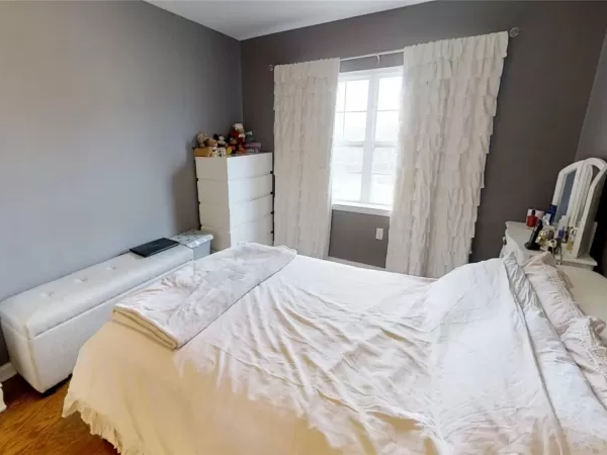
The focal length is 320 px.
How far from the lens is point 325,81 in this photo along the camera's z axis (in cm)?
303

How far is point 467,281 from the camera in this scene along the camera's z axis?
1559 mm

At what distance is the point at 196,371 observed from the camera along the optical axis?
1097mm

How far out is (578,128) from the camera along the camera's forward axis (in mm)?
2440

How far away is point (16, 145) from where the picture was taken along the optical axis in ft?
5.59

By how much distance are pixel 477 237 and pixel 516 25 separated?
1.60 meters

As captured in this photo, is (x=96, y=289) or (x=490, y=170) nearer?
(x=96, y=289)

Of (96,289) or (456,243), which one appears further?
(456,243)

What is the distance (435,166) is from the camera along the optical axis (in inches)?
110

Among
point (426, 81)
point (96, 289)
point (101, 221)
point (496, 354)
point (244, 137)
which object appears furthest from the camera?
point (244, 137)

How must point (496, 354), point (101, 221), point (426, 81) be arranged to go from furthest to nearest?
point (426, 81), point (101, 221), point (496, 354)

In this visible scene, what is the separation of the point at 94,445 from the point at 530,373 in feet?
5.96

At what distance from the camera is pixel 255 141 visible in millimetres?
3536

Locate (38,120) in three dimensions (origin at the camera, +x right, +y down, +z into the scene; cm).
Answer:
(-163, -66, 179)

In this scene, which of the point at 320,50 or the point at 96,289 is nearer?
the point at 96,289

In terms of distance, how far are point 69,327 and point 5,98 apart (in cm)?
135

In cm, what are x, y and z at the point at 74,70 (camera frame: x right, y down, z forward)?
(-152, -104, 195)

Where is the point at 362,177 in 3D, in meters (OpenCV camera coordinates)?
(0.58, -0.50, 3.25)

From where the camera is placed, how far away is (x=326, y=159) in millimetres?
3172

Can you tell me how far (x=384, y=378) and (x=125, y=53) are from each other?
8.87 feet

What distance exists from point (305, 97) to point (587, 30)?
2049mm

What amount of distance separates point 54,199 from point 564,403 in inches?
103

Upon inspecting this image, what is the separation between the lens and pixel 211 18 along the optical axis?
9.10 ft
